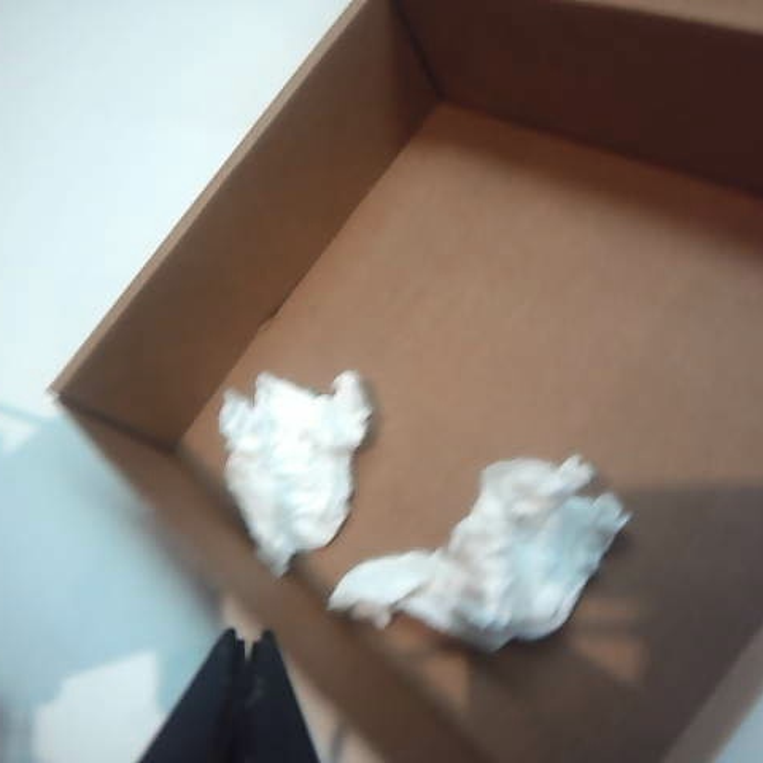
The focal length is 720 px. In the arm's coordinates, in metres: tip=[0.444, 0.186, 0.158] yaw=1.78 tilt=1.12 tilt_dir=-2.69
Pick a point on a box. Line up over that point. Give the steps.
Box: pixel (528, 213)
Spot straight below the gripper: (498, 727)
Offset right in the image ~ 0.030 m
Offset up in the image ~ 0.158 m
Image right, in the arm's axes = (cos(yaw), sin(yaw)) = (cos(1.78), sin(1.78)) = (-0.208, 0.978)
Image up, in the arm's axes = (-sin(yaw), cos(yaw)) = (-0.978, -0.208)
Move = offset right * image right + offset up * image up = 0.030 * (-0.208, 0.978) + 0.158 * (-0.978, -0.208) = (-0.161, -0.004) m
Target = tip + move = (0.444, 0.186) + (-0.161, -0.004) = (0.283, 0.182) m
Distance to move = sqrt((-0.161)**2 + (-0.004)**2) = 0.161 m
Lined up before moving (within 0.02 m)? 0.161 >= 0.02, so no
